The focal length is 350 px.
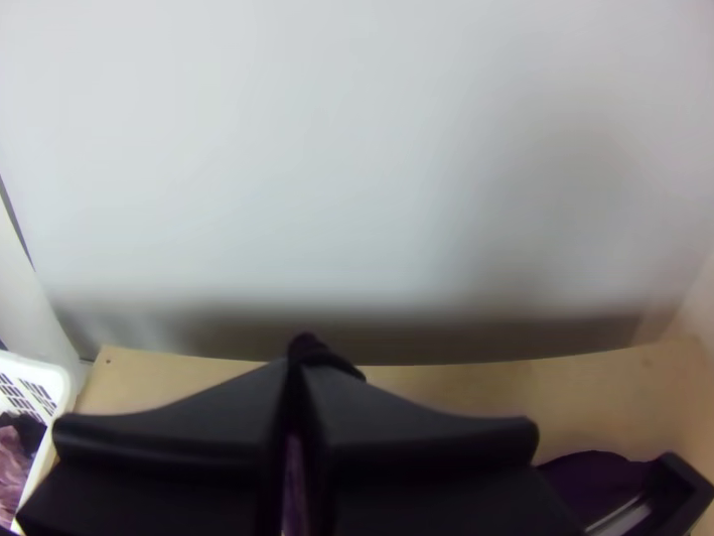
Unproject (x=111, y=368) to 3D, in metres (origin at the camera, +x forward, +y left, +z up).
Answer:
(0.373, 0.330, -0.139)

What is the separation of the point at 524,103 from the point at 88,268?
2.740 feet

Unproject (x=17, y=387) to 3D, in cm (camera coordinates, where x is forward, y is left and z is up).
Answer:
(35.8, 57.9, -21.3)

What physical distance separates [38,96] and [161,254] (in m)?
0.38

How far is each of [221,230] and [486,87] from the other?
454 mm

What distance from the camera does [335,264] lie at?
57.0 centimetres

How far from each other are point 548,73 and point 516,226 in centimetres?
25.1

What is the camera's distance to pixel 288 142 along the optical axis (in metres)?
0.44

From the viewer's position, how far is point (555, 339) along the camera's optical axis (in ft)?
2.29

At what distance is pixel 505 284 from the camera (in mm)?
604

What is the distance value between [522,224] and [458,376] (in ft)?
0.89

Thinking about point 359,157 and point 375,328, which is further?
point 375,328

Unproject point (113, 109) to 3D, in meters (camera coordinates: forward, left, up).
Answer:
(0.383, 0.349, 0.245)

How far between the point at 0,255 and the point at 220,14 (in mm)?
788

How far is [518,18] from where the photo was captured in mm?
329

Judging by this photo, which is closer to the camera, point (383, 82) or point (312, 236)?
point (383, 82)

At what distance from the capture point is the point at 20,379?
34.4 centimetres

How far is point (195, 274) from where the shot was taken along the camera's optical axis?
1.895 ft

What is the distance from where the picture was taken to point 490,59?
37.1 cm

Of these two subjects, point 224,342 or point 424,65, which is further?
point 224,342

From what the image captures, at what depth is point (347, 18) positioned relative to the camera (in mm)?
341
